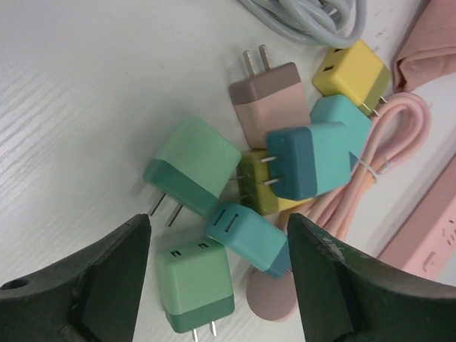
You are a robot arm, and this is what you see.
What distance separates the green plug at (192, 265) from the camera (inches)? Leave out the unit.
7.2
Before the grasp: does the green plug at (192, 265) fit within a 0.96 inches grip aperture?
no
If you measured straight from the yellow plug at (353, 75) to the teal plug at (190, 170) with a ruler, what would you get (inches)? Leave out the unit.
5.4
